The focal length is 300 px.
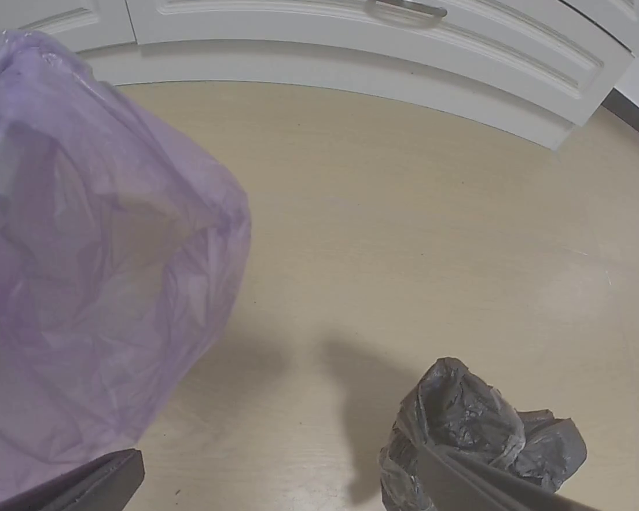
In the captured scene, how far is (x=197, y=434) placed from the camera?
0.693ft

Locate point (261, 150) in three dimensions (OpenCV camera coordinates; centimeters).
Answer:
(-7.5, -14.2, 39.4)

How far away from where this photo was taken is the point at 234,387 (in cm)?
23.8

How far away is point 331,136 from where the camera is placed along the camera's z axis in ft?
1.41

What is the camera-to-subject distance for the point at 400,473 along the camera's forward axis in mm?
151

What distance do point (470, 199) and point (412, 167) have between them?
0.09 m

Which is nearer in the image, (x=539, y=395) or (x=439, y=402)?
(x=439, y=402)

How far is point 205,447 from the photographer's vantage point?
20.7 cm

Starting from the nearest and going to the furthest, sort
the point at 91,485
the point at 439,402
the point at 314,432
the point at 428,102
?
1. the point at 91,485
2. the point at 439,402
3. the point at 314,432
4. the point at 428,102

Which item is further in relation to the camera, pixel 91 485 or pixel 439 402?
pixel 439 402

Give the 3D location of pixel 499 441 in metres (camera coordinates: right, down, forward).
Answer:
(0.094, 0.087, 0.122)

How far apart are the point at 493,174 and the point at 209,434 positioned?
527 millimetres

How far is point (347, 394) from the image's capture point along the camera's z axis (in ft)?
0.82

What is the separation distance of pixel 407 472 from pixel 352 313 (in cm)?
16.3

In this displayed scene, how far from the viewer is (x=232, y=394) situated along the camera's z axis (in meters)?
0.23

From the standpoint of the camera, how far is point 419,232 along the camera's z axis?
362mm

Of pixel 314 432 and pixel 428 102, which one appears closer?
pixel 314 432

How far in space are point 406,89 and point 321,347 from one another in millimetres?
455

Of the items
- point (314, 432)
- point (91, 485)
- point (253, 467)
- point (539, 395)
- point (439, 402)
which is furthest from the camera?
point (539, 395)

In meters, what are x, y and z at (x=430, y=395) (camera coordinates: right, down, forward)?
(0.053, 0.062, 0.126)

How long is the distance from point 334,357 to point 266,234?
0.15 m

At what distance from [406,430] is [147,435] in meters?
0.21

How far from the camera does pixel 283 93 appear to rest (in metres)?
0.48
